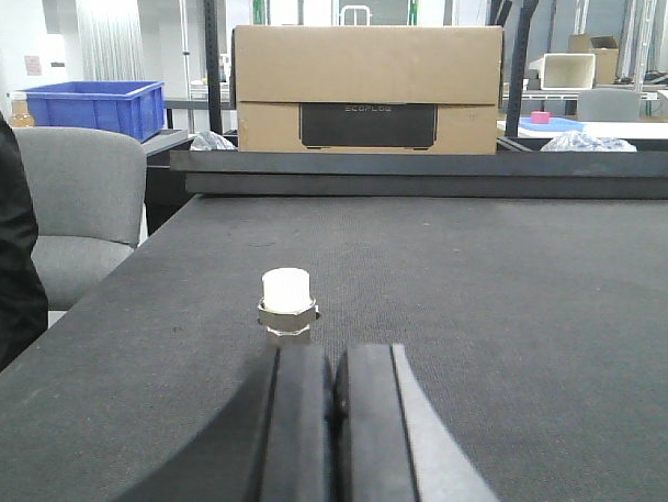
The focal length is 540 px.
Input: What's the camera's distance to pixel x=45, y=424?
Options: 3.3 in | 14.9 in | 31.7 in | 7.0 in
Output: 14.9 in
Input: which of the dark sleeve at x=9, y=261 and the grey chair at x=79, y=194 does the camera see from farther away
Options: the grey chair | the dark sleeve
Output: the grey chair
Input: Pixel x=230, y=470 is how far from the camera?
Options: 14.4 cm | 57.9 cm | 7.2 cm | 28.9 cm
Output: 7.2 cm
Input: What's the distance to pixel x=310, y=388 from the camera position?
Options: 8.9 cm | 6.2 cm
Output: 8.9 cm
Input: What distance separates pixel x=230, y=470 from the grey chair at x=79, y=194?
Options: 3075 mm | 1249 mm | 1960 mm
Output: 1249 mm
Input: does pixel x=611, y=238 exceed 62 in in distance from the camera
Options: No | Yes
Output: No
